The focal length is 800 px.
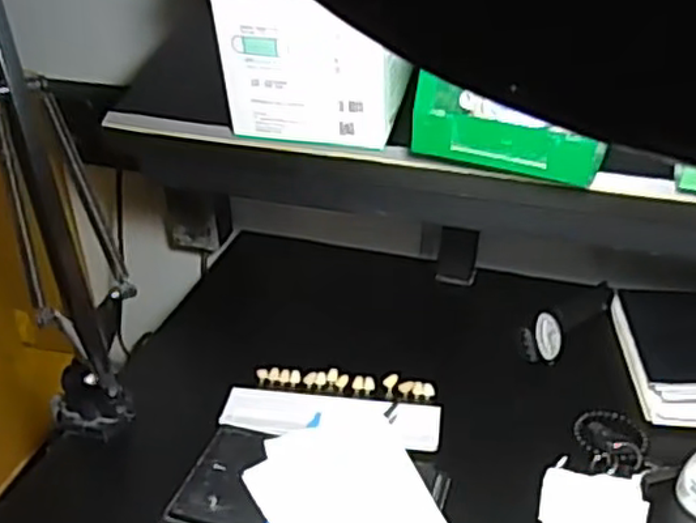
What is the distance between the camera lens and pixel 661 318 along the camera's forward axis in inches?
25.02

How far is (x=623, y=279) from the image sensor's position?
2.294 feet

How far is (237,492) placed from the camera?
1.510ft

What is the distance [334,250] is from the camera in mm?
767

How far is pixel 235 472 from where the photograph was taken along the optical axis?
47.2cm

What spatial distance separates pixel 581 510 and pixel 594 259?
376mm

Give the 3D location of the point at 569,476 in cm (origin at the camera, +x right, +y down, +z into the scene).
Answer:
(11.9, 11.6, 41.6)

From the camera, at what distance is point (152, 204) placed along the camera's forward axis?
80.0 centimetres

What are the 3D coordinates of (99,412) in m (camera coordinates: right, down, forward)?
(-0.173, 0.106, 0.539)

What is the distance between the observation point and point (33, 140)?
458mm

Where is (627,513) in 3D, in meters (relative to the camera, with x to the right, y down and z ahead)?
(0.143, 0.130, 0.395)

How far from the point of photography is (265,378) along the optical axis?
0.589m

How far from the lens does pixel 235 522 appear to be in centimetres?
44.7
